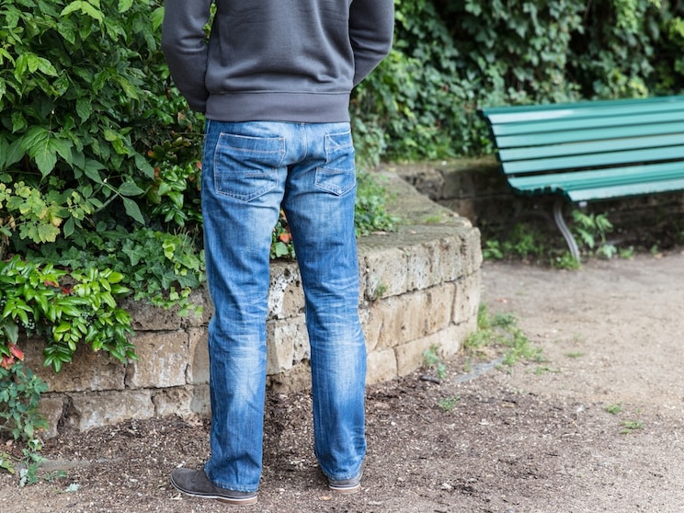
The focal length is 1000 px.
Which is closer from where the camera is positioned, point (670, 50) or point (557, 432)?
point (557, 432)

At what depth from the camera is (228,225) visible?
116 inches

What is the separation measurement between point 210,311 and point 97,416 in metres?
0.57

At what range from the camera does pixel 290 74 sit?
2.89 metres

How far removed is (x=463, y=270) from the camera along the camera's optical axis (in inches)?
182

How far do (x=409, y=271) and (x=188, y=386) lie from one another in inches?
43.2

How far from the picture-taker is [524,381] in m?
4.43

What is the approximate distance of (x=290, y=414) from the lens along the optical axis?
12.7 feet

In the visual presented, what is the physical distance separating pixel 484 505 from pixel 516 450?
0.50m

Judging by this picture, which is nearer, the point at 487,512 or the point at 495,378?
the point at 487,512

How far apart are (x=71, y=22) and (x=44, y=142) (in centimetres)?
42

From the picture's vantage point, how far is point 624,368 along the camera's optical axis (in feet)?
15.1

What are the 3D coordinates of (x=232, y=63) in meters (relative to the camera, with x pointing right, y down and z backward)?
(-0.32, -0.55, -2.88)

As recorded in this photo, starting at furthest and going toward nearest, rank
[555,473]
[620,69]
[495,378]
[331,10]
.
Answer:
[620,69] > [495,378] > [555,473] > [331,10]

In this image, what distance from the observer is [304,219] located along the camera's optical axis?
3.05m

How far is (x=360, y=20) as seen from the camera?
3.13 m

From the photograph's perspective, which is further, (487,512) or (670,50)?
(670,50)

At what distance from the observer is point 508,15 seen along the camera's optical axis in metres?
7.20

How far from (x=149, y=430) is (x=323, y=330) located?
3.14 ft

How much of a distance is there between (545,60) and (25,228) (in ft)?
15.9

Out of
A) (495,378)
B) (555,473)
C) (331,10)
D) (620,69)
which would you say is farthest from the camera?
(620,69)

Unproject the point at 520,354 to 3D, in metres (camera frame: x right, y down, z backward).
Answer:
(0.84, 0.46, -4.75)

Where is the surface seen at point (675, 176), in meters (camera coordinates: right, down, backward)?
(2.15, -0.51, -6.52)
